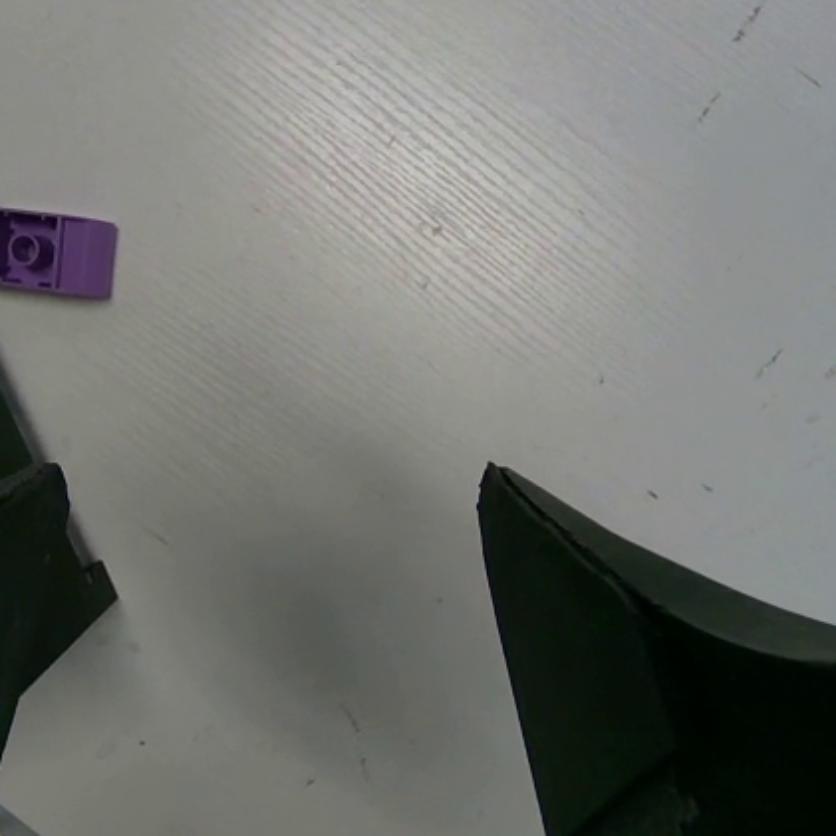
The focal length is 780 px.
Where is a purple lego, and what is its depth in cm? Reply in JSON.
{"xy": [18, 249], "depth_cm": 32.6}
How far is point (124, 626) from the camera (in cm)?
35.2
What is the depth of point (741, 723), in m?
0.062
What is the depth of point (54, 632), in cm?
29.2
